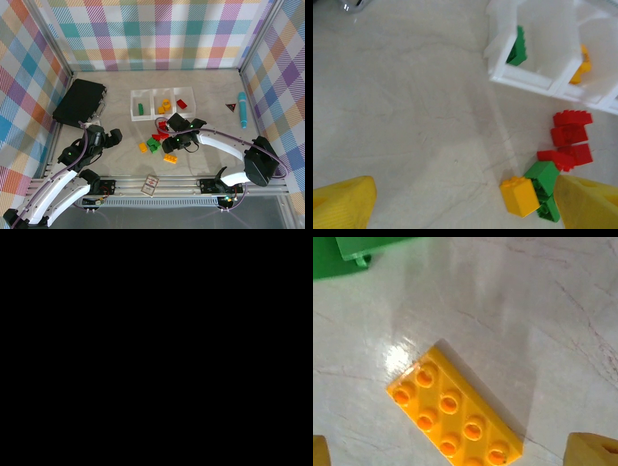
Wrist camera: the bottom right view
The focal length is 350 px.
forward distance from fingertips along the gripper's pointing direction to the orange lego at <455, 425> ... 5.7 centimeters.
